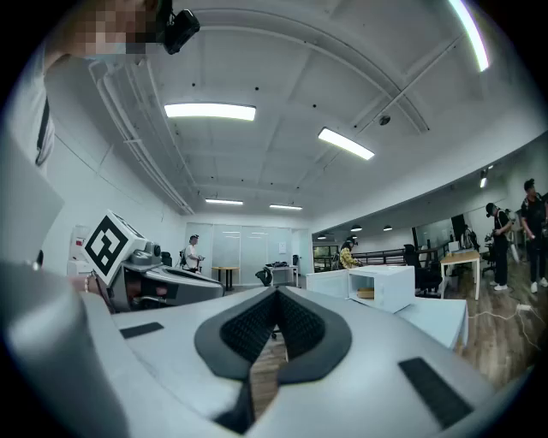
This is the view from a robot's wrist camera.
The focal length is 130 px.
The surface at (356, 199) — depth? Report lengths in metres. A rough figure will do. 3.5
Measure how far the surface at (315, 227) and the surface at (265, 101) are from each other. Report lengths in metres. A rough figure will do. 4.9
Which of these two is further from the camera: the surface at (187, 294), the surface at (265, 101)? surface at (265, 101)
how far away is the surface at (242, 145) from the camera in this shot
Report lengths in metres. A rough figure will do. 2.9
What depth does the camera see the surface at (315, 227) at? Report lengths in metres. A rough figure will do. 5.6
What's the depth to the surface at (331, 120)? Report lengths in metres. A rough figure will do. 2.1
